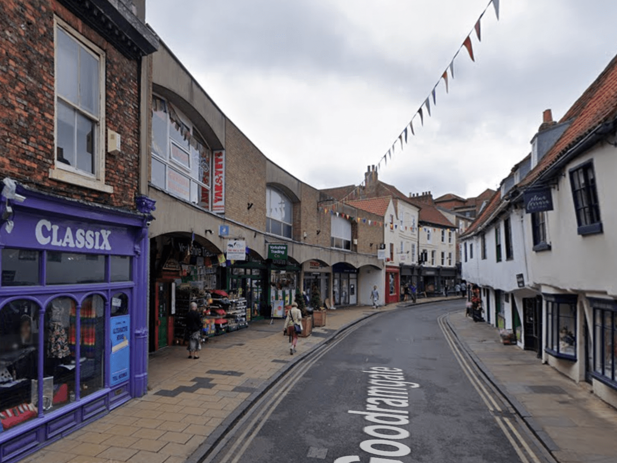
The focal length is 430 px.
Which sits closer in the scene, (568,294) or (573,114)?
(568,294)

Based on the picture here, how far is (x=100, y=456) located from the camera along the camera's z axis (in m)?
6.09

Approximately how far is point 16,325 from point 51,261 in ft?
3.53

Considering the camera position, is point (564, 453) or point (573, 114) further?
point (573, 114)

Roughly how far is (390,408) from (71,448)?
18.9 ft

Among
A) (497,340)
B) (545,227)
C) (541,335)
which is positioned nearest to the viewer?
(545,227)

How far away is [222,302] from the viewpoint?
16919 millimetres

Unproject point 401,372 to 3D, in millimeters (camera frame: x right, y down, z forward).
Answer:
(2595, 3957, 12071)

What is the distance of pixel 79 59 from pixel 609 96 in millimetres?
10472

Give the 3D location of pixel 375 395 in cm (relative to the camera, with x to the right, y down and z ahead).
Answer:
(150, 369, 966)

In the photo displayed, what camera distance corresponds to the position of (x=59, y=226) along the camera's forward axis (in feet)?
22.1

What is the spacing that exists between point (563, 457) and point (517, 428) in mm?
1424

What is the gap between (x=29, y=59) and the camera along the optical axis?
6.35 meters

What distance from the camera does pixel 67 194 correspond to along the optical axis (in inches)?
273

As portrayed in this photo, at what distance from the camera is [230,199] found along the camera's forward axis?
56.1 ft

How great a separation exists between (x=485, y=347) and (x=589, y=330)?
6.84 metres

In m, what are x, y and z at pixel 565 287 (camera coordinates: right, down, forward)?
(6.09, 1.34, 10.35)

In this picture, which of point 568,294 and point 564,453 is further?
point 568,294

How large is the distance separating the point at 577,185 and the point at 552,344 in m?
5.44

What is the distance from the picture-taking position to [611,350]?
8.78 m

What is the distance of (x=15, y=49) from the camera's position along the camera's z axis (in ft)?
20.0

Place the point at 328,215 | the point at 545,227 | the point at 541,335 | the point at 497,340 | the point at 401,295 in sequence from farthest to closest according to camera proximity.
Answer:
the point at 401,295
the point at 328,215
the point at 497,340
the point at 541,335
the point at 545,227

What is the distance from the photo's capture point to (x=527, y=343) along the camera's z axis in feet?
51.6
